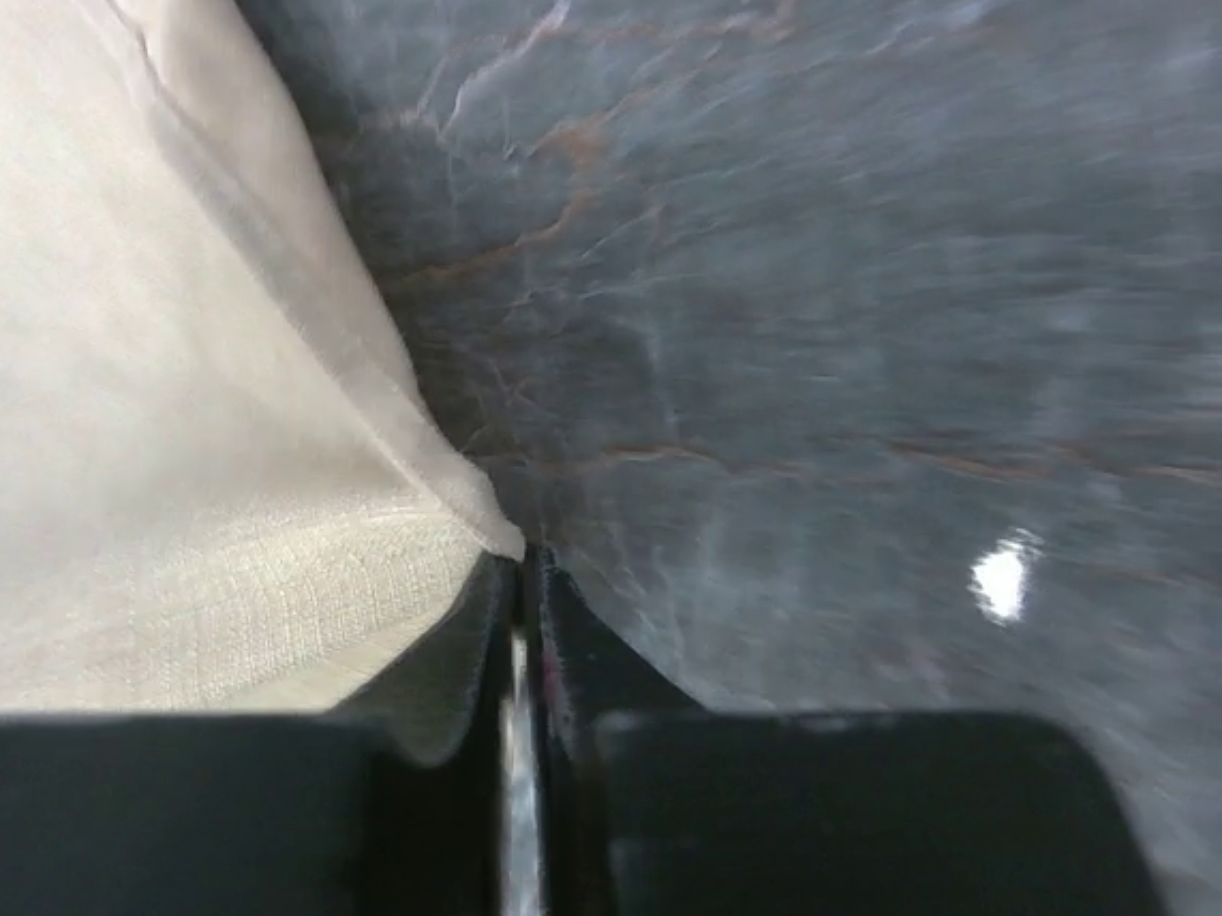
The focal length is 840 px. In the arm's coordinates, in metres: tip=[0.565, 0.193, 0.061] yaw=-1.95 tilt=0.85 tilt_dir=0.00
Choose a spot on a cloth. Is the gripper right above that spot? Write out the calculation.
Cloth: at (159, 480)
Where the gripper would land: (608, 515)
Gap right in the image ~ -0.136 m
Gap up in the image ~ 0.003 m
Image right, in the arm's axes = (cos(yaw), sin(yaw)) = (cos(-1.95), sin(-1.95)) = (-0.370, -0.929)
Image up, in the arm's axes = (-sin(yaw), cos(yaw)) = (0.929, -0.370)
Move = gap right * image right + gap up * image up = -0.136 * (-0.370, -0.929) + 0.003 * (0.929, -0.370) = (0.053, 0.125) m
Target = tip + move = (0.565, 0.193) + (0.053, 0.125) = (0.618, 0.318) m
Distance to move = sqrt(0.053**2 + 0.125**2) = 0.136 m
Lined up (within 0.02 m)? 0.136 >= 0.02, so no
